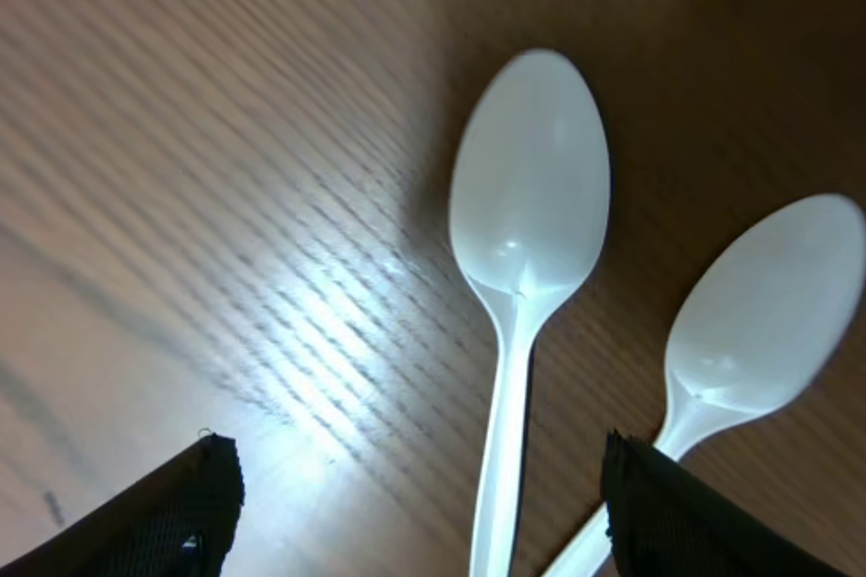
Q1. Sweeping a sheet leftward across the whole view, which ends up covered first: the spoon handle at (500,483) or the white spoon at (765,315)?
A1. the white spoon

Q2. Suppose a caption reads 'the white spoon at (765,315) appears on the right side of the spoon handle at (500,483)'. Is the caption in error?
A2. no

